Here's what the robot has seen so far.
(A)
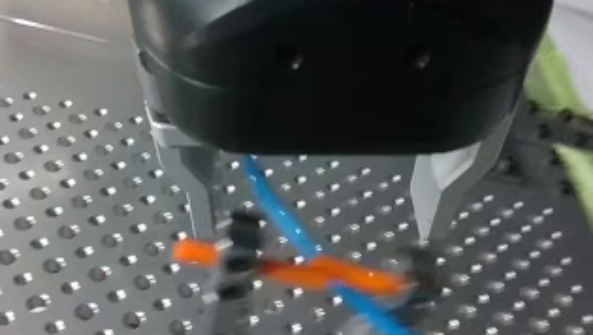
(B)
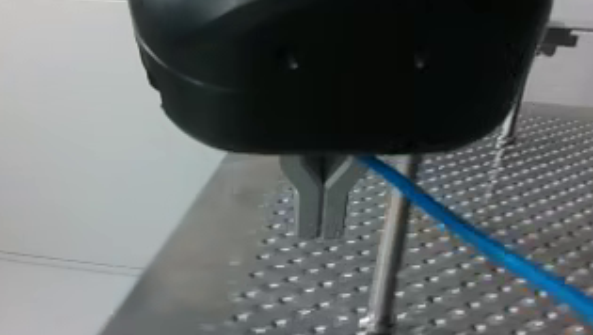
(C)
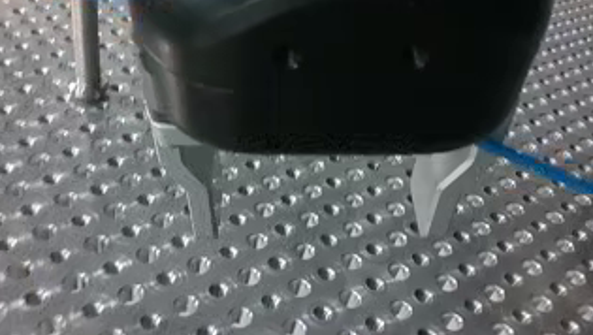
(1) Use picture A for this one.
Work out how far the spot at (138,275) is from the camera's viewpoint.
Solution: 258 mm.
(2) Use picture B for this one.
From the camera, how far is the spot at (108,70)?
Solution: 1253 mm or so.
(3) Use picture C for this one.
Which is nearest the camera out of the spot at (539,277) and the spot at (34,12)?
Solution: It looks like the spot at (539,277) is nearer.
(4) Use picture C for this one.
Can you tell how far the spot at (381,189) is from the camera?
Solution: Estimated at 278 mm.
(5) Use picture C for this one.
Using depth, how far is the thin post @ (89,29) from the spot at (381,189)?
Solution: They're about 157 mm apart.
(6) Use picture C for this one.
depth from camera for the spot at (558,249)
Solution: I'd say 267 mm.
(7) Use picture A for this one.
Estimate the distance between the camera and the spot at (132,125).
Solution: I'd say 330 mm.
